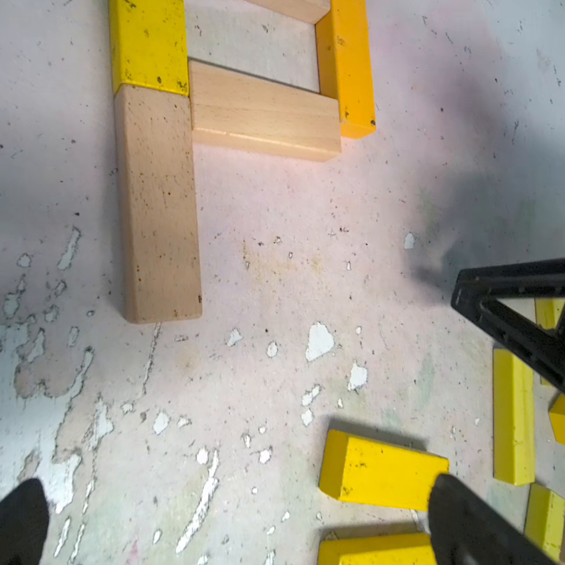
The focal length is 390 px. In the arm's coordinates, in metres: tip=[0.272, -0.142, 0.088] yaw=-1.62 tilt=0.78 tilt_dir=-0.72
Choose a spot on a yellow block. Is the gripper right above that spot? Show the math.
Yellow block: at (375, 473)
Where the gripper would land: (140, 413)
Gap right in the picture ~ 0.122 m
Gap up in the picture ~ -0.041 m
Picture right, in the arm's axes = (cos(yaw), sin(yaw)) = (cos(-1.62), sin(-1.62)) = (-0.049, -0.999)
Picture up, in the arm's axes = (-sin(yaw), cos(yaw)) = (0.999, -0.049)
Move = gap right * picture right + gap up * picture up = 0.122 * (-0.049, -0.999) + (-0.041) * (0.999, -0.049) = (-0.047, -0.120) m
Goal = tip + move = (0.272, -0.142) + (-0.047, -0.120) = (0.225, -0.262) m
Length of the move = sqrt((-0.047)**2 + (-0.120)**2) = 0.129 m
Lined up (within 0.02 m)? 0.129 >= 0.02, so no
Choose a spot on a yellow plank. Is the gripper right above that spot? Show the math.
Yellow plank: at (344, 27)
Where the gripper would land: (140, 413)
Gap right in the picture ~ 0.106 m
Gap up in the picture ~ 0.186 m
Picture right, in the arm's axes = (cos(yaw), sin(yaw)) = (cos(-1.62), sin(-1.62)) = (-0.049, -0.999)
Picture up, in the arm's axes = (-sin(yaw), cos(yaw)) = (0.999, -0.049)
Move = gap right * picture right + gap up * picture up = 0.106 * (-0.049, -0.999) + 0.186 * (0.999, -0.049) = (0.181, -0.115) m
Goal = tip + move = (0.272, -0.142) + (0.181, -0.115) = (0.453, -0.257) m
Length of the move = sqrt(0.181**2 + (-0.115)**2) = 0.214 m
Lined up (within 0.02 m)? 0.214 >= 0.02, so no
